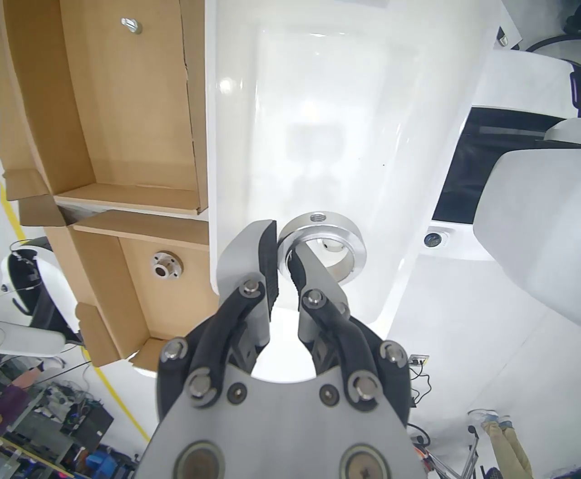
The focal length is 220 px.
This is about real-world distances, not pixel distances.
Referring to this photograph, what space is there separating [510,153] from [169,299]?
61.0cm

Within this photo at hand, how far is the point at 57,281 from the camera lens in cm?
106.6

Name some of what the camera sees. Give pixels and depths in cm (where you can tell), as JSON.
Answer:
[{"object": "small bolt", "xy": [132, 24], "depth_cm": 21.3}, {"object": "metal ring", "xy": [322, 246]}, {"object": "flanged hub", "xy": [164, 266], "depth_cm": 35.5}]

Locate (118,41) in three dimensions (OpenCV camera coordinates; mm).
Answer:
(-194, -237, 229)

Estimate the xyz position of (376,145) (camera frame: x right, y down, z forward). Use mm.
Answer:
(109, -114, 250)

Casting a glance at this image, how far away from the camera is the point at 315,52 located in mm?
219

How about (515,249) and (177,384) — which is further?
(515,249)

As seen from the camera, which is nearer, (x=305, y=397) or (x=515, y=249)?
(x=305, y=397)

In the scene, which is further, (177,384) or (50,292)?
(50,292)

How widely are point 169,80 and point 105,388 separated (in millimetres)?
3390

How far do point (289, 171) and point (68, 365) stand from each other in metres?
3.39

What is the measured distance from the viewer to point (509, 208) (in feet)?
0.86

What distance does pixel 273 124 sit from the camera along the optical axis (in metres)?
0.26

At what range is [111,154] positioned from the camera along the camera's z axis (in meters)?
0.30

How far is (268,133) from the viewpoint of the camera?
0.856 feet

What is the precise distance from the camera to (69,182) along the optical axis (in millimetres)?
285

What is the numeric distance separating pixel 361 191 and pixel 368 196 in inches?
0.46

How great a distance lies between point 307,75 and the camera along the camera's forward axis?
22.9 cm
